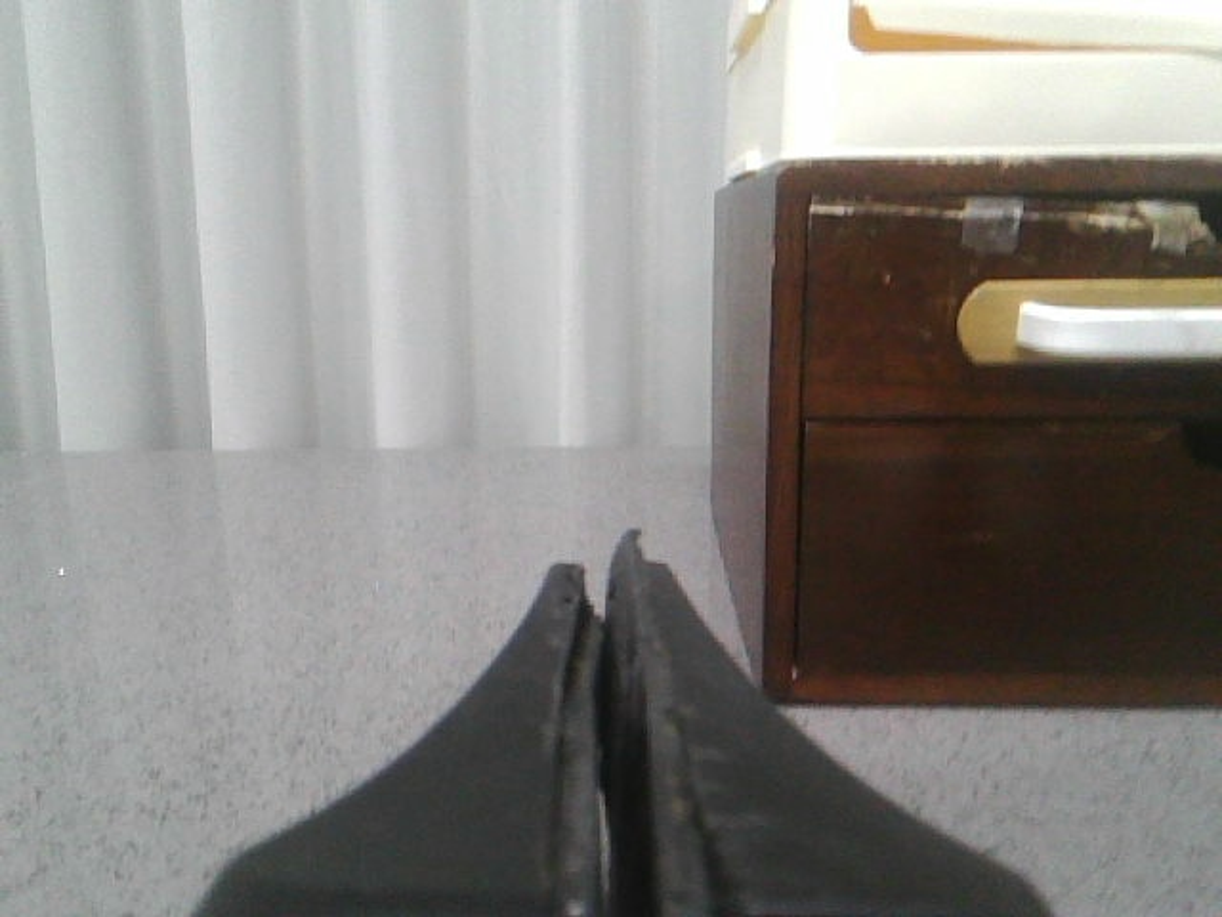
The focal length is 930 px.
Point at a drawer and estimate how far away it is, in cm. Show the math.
Location: (1028, 558)
Edges: (1008, 423), (1008, 698)
Size in pixels = 698 - 423 = 275 px
Physical size ≈ 11.1 cm
Depth = focal length · physical size / size in pixels = 930 · 11.1 / 275 = 37.5 cm
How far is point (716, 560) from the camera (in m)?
0.54
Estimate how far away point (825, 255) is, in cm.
34.1
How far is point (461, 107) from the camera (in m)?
0.76
